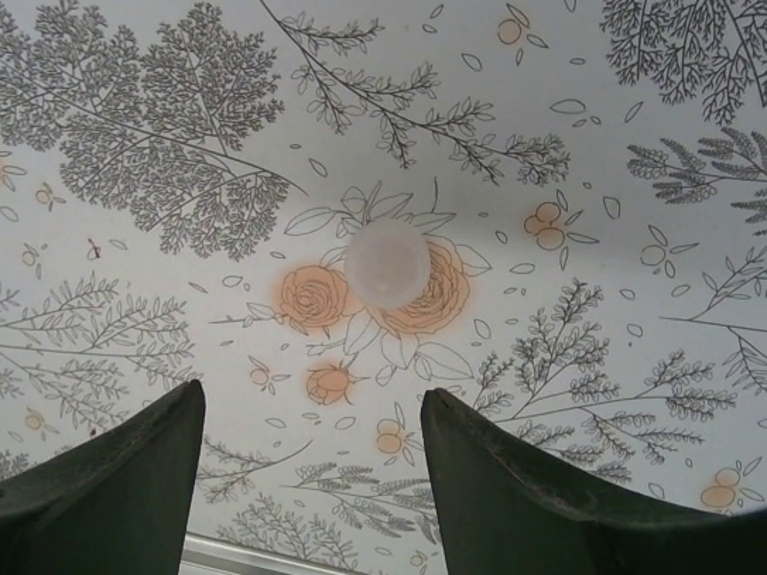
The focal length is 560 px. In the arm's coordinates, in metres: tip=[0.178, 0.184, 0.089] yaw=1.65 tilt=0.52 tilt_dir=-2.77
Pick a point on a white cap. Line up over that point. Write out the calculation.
White cap: at (386, 263)
Where the gripper would land: (346, 301)
Offset right in the image ≈ 0.015 m
Offset up in the image ≈ 0.018 m
Image right, in the arm's axes = (cos(yaw), sin(yaw)) = (cos(1.65), sin(1.65)) = (-0.079, 0.997)
Image up, in the arm's axes = (-sin(yaw), cos(yaw)) = (-0.997, -0.079)
Move = offset right × image right + offset up × image up = 0.015 × (-0.079, 0.997) + 0.018 × (-0.997, -0.079) = (-0.019, 0.014) m
Target = tip + move = (0.178, 0.184) + (-0.019, 0.014) = (0.159, 0.198) m
Length of the move = √((-0.019)² + 0.014²) = 0.024 m
Lined up before moving (within 0.02 m)? 0.024 ≥ 0.02, so no
